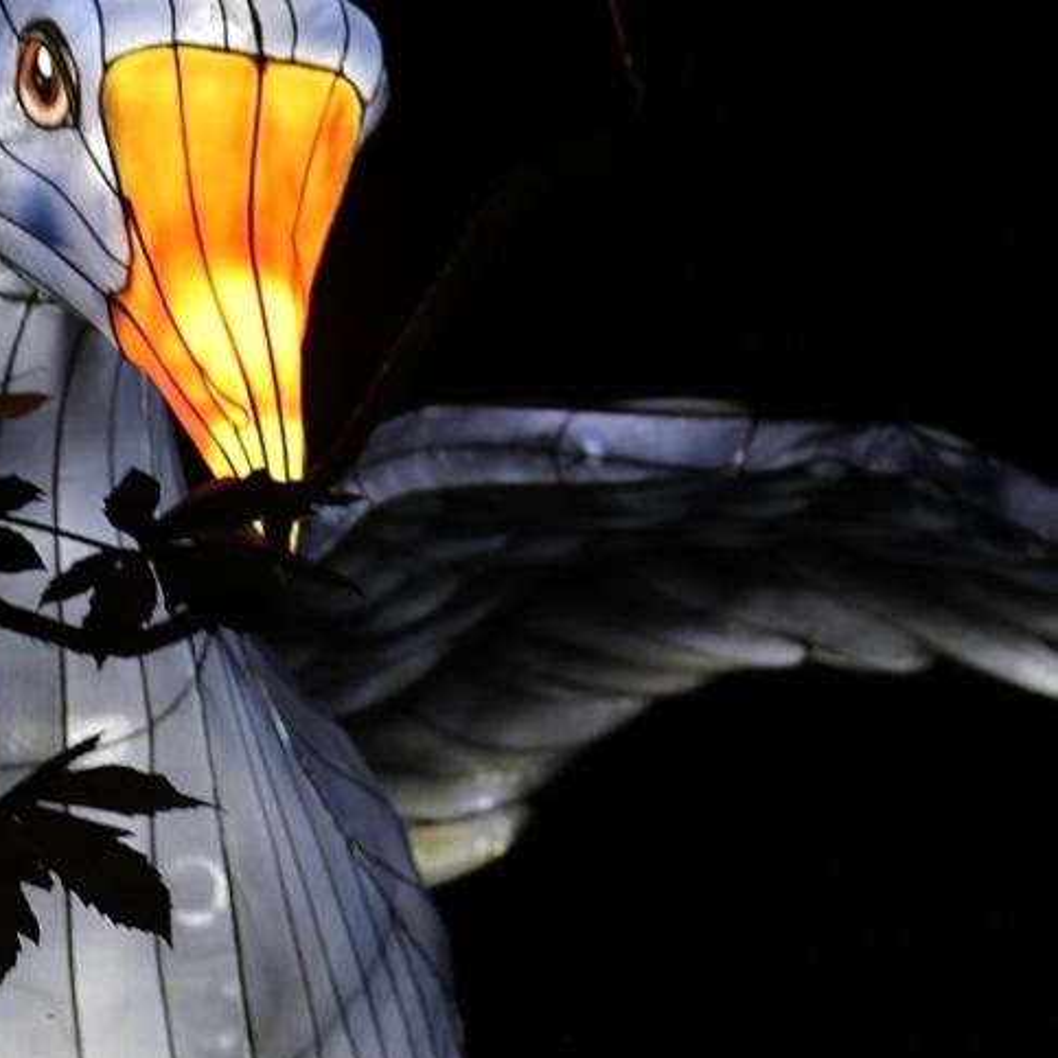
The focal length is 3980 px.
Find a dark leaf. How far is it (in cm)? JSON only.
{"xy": [235, 581], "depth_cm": 163.8}
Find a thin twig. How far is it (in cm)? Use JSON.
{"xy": [64, 629], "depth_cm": 166.3}
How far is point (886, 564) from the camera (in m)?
2.265
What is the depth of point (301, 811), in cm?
198.1
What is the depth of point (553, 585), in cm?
235.0
